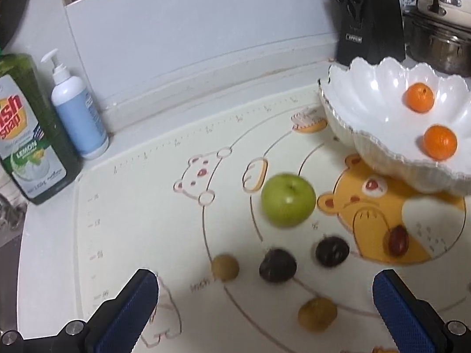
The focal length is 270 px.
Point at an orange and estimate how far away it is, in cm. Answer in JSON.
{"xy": [440, 144], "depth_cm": 26.3}
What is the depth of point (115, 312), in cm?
7.4
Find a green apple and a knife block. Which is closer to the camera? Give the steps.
Green apple: at (289, 197), depth ≈ 22.2 cm
Knife block: at (374, 39), depth ≈ 45.1 cm
Compare the depths: 22.2 < 45.1
Closer: green apple
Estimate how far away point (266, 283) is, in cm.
21.2
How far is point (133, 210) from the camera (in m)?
0.28
